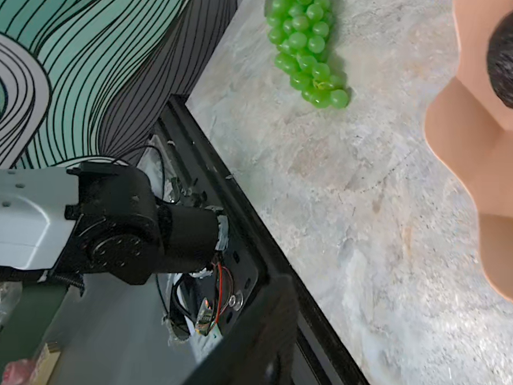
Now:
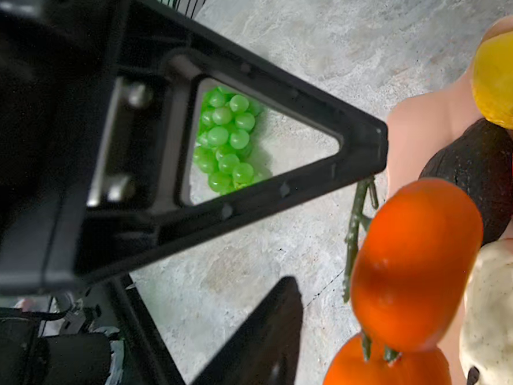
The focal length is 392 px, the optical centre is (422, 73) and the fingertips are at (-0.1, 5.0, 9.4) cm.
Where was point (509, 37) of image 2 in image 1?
out of view
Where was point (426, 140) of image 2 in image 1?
[495, 10]
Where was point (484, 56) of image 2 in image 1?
out of view
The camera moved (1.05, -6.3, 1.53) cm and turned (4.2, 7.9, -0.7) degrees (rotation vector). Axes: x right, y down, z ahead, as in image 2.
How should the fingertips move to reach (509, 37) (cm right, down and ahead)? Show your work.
Same point in image 1: out of view, so can't triangulate
Depth by eye ≈ 22.7 cm
Right of the camera ≈ 5.1 cm
Down from the camera ≈ -1.9 cm
From the fingertips = (right, down, depth) − fingertips = (5.1, -1.9, 22.7) − (-0.1, 5.0, 9.4) = (5.2, -6.9, 13.3) cm
If I closed now, would that point be between the fingertips? no
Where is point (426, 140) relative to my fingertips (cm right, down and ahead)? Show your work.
Same point in image 1: (495, 10)
Lens distortion: small, but non-square pixels can throw off triangulation
Depth by eye ≈ 27.0 cm
Right of the camera ≈ 0.3 cm
Down from the camera ≈ 4.4 cm
From the fingertips = (right, down, depth) − fingertips = (0.3, 4.4, 27.0) − (-0.1, 5.0, 9.4) = (0.4, -0.6, 17.6) cm
If I closed now, would that point be between the fingertips? no
